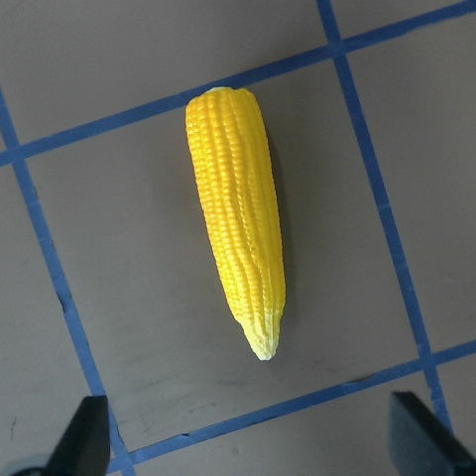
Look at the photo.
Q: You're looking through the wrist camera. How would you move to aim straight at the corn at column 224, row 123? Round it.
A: left 0 inches; up 5 inches
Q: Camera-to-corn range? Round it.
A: about 11 inches
